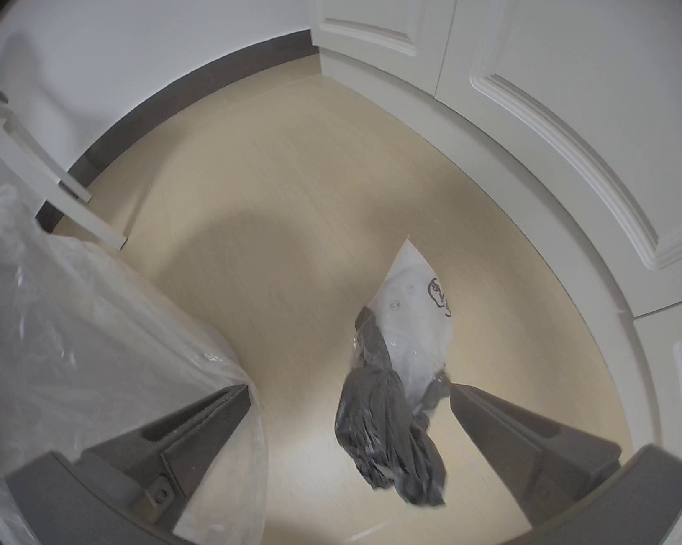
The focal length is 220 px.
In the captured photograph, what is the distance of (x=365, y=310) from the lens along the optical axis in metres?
0.20

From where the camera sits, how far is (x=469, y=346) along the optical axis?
21.1cm

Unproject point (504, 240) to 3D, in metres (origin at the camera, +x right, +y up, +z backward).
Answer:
(0.230, 0.047, -0.258)

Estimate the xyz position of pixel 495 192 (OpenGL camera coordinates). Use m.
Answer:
(0.230, 0.123, -0.270)

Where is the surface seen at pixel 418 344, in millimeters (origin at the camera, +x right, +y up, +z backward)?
(58, -54, -151)

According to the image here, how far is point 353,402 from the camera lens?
131mm

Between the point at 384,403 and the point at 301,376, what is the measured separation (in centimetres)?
12.6

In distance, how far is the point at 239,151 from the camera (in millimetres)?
356

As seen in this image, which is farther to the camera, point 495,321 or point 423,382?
point 495,321

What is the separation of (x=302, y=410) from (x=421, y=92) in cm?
46.4

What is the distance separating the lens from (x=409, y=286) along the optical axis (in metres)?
0.16

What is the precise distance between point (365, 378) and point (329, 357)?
3.33 inches

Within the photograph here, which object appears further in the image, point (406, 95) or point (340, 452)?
point (406, 95)

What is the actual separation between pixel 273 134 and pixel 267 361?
394 millimetres

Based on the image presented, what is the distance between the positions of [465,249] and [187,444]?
0.31 metres

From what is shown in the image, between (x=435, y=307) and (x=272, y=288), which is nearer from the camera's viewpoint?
(x=435, y=307)

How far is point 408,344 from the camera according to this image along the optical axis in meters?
0.15

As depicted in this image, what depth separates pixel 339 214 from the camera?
0.28 m

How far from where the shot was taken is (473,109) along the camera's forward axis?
0.700 ft

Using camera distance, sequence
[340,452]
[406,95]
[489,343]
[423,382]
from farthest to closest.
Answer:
1. [406,95]
2. [489,343]
3. [340,452]
4. [423,382]

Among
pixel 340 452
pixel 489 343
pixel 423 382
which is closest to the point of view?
pixel 423 382

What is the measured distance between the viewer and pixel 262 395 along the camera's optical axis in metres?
0.20

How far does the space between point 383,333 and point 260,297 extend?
156 mm
